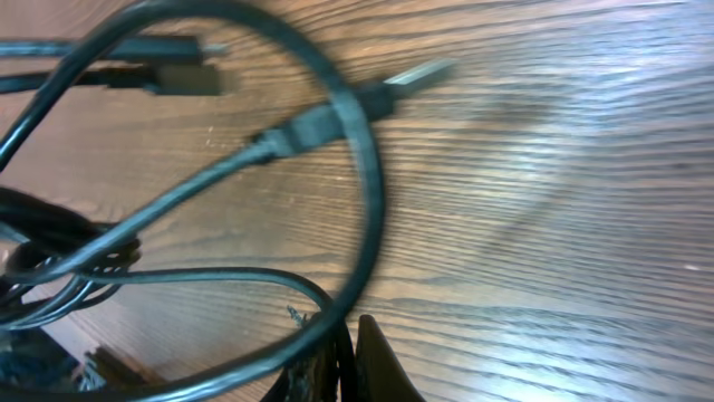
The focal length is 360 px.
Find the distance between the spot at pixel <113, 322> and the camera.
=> ~17.8 inches
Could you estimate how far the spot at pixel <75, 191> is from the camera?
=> ~18.3 inches
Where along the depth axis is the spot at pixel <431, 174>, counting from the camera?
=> ~7.1 inches
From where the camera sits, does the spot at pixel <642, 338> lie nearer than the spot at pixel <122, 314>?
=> yes
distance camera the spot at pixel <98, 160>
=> ~16.0 inches
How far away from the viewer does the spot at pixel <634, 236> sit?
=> ~5.4 inches
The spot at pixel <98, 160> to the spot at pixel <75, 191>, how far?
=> ~3.9 inches
